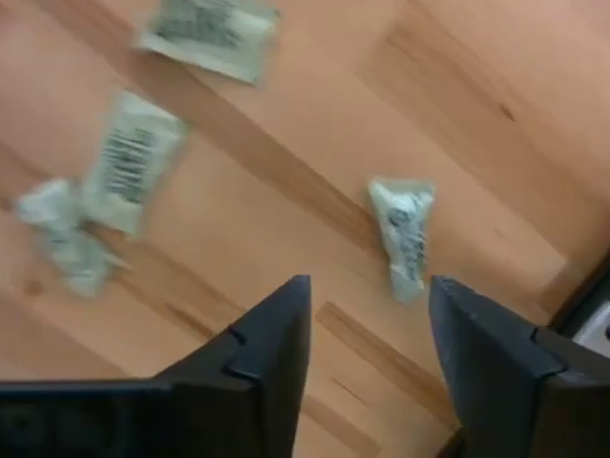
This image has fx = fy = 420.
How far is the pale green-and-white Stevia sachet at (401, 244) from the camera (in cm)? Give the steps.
True size ≈ 5.7 cm
Edge pixels: (401, 180), (401, 302)
Apparent size = 302 - 180 = 122 px
Depth = focal length × true size / apparent size = 420 × 5.7 / 122 = 19.6 cm
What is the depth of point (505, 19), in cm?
18.4
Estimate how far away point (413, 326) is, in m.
0.20
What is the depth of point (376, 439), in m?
0.20
